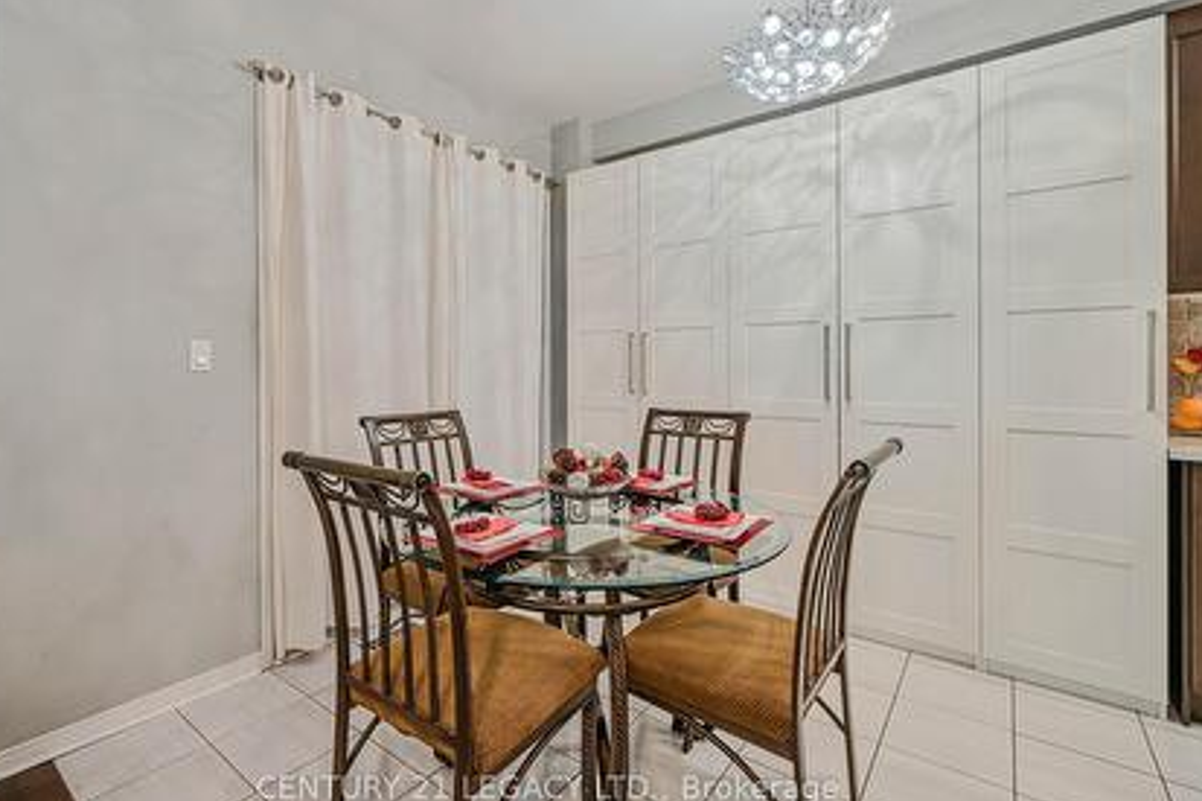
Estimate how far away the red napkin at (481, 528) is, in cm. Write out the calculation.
Edge pixels: (453, 531), (518, 521)
True size ≈ 17.2 cm
Size in pixels = √((518 − 453)² + (531 − 521)²) = 66 px
Focal length ≈ 570 px
Distance = focal length × true size ÷ size in pixels = 570 × 17.2 ÷ 66 = 148.5 cm
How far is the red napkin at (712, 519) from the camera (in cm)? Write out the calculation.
Edge pixels: (666, 512), (742, 519)
True size ≈ 20.9 cm
Size in pixels = √((742 − 666)² + (519 − 512)²) = 76 px
Distance = focal length × true size ÷ size in pixels = 570 × 20.9 ÷ 76 = 156.8 cm
